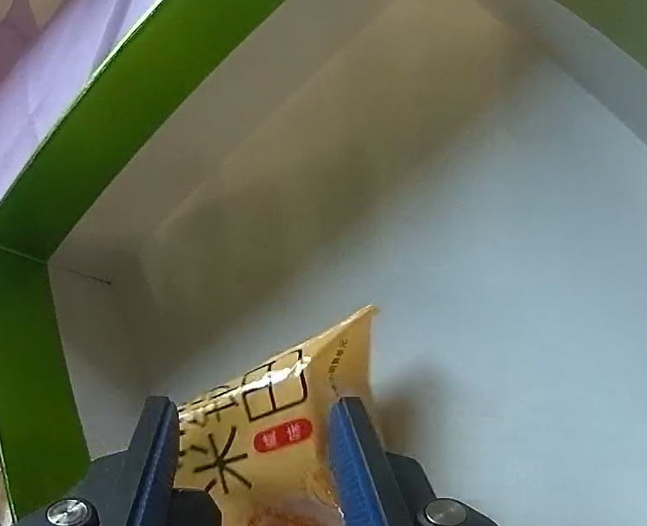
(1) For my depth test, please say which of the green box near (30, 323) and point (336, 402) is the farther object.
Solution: The green box near (30, 323).
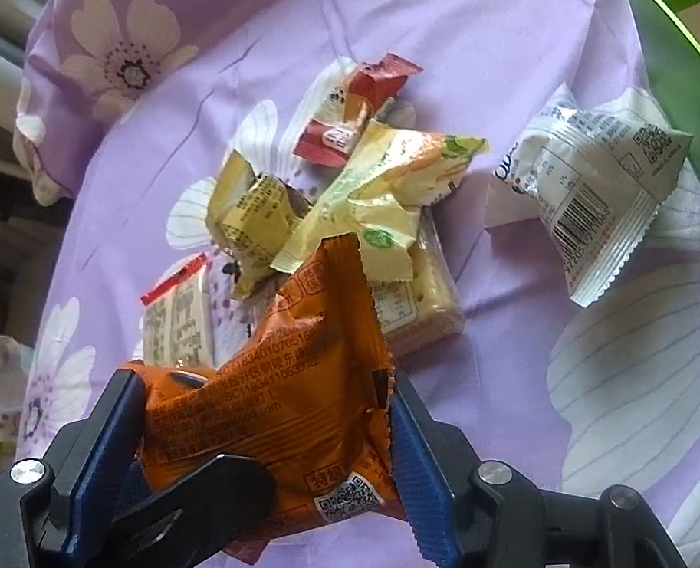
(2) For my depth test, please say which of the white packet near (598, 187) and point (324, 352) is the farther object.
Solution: The white packet near (598, 187).
